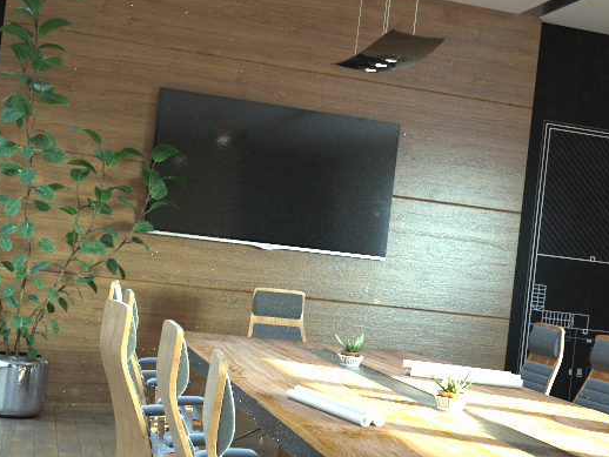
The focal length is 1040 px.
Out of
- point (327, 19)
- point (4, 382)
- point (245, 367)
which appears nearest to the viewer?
point (245, 367)

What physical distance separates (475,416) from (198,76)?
15.7 ft

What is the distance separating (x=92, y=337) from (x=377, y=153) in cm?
276

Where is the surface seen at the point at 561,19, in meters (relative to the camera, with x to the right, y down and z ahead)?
(2.26, -1.84, 9.10)

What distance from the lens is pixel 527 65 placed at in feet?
29.9

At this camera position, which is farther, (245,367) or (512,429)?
(245,367)

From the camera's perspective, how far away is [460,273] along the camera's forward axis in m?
8.96

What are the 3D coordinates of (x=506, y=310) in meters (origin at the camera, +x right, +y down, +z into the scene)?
(1.77, 0.72, 9.07)

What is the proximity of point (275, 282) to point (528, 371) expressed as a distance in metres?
2.54

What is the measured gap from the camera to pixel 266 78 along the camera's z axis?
854 cm

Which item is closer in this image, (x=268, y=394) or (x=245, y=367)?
(x=268, y=394)

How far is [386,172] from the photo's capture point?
8.73 metres

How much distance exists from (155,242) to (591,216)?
395 centimetres

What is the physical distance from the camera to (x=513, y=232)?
9.08 meters

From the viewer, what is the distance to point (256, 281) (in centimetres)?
853

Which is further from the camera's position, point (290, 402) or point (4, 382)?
point (4, 382)

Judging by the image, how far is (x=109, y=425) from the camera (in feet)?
24.9

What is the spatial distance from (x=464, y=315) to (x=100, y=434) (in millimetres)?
3354

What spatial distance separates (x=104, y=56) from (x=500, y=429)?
5243 mm

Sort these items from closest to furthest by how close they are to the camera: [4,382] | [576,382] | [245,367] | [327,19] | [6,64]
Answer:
[245,367], [4,382], [6,64], [327,19], [576,382]

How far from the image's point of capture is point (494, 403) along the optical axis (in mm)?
4829

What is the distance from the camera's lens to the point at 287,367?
542 cm

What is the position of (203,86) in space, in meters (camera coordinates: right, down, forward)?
(-0.81, -1.15, 8.42)
